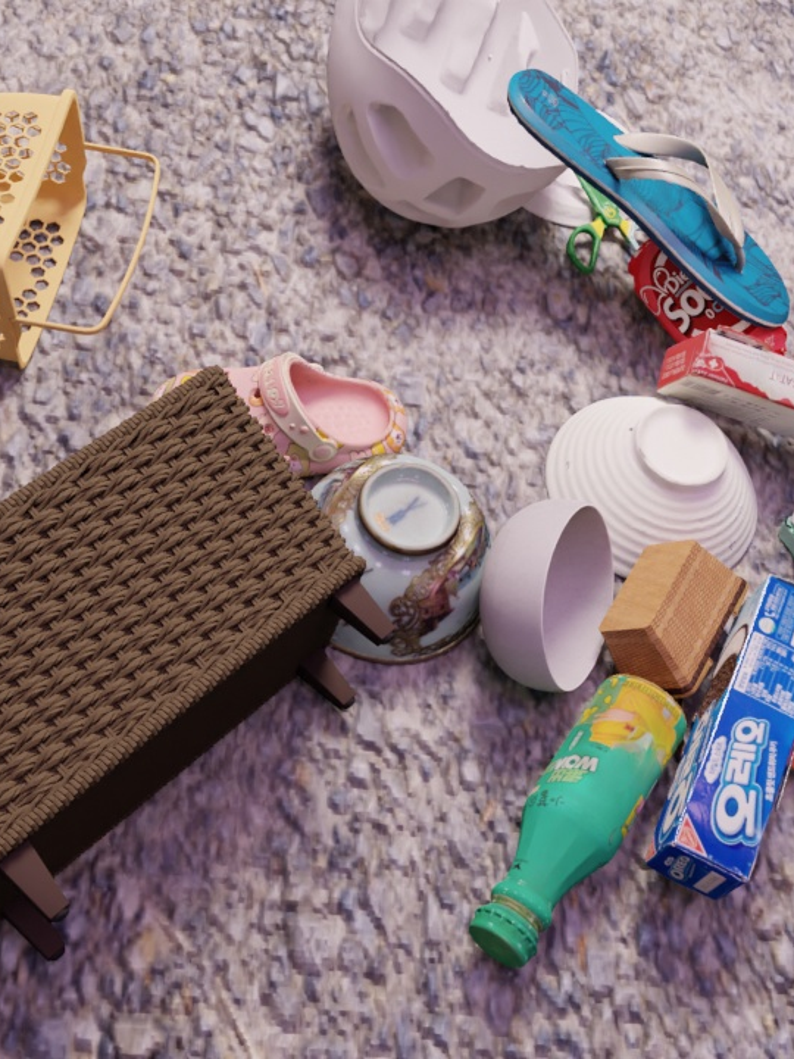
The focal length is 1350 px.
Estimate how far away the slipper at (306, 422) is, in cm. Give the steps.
Opposite edges: (250, 414), (406, 414)
Actual size across the view ~ 11.6 cm
Apparent size = 406 - 250 = 156 px
Depth = focal length * actual size / apparent size = 1350 * 11.6 / 156 = 100.4 cm
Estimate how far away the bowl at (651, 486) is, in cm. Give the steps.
Opposite edges: (545, 486), (752, 486)
Actual size across the view ~ 16.2 cm
Apparent size = 752 - 545 = 207 px
Depth = focal length * actual size / apparent size = 1350 * 16.2 / 207 = 105.7 cm
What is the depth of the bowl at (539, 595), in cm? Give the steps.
Opposite edges: (546, 499), (546, 692)
Actual size across the view ~ 13.6 cm
Apparent size = 692 - 499 = 193 px
Depth = focal length * actual size / apparent size = 1350 * 13.6 / 193 = 95.1 cm
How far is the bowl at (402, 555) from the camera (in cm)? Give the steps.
Opposite edges: (401, 454), (401, 664)
Actual size across the view ~ 15.0 cm
Apparent size = 664 - 454 = 210 px
Depth = focal length * actual size / apparent size = 1350 * 15.0 / 210 = 96.4 cm
